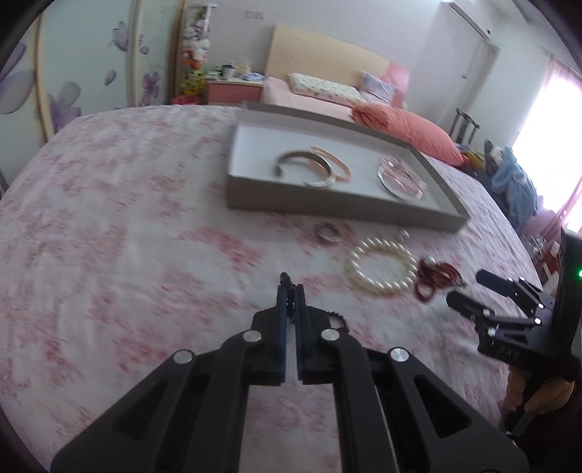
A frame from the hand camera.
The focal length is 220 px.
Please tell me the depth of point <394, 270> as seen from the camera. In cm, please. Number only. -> 19.4
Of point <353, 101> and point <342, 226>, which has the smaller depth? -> point <342, 226>
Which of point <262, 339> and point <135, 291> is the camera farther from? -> point <135, 291>
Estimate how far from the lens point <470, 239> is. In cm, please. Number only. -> 27.5
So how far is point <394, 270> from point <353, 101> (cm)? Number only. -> 182.9
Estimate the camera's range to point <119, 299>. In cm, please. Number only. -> 11.7
